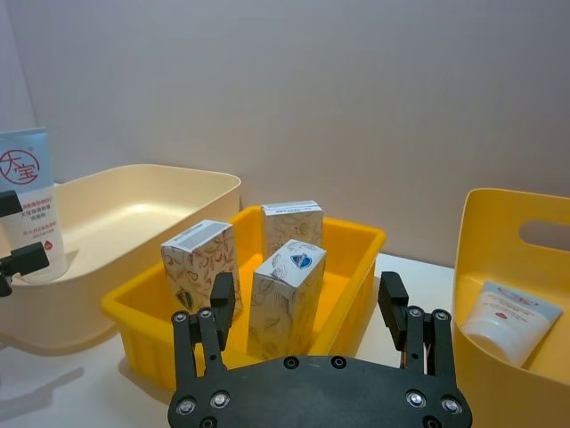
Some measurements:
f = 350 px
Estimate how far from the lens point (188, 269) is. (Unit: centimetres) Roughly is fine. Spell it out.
Twenty-nine centimetres.
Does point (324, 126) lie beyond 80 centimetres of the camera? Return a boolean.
False
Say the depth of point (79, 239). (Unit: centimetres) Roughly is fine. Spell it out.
Fifty-three centimetres.
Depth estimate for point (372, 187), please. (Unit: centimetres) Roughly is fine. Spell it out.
Forty-seven centimetres.
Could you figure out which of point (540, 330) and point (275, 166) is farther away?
Point (275, 166).
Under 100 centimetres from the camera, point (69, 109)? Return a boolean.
True
